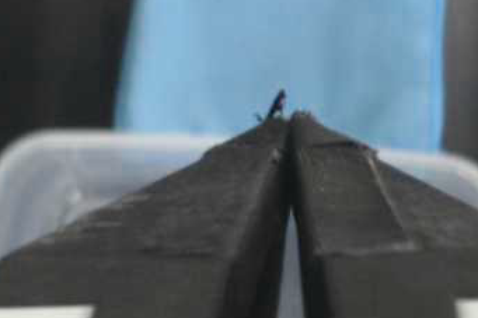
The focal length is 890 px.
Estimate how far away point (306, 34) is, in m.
0.416
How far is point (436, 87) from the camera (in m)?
0.412
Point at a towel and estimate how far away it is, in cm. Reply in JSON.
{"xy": [289, 6], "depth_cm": 42.0}
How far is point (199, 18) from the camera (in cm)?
41.7
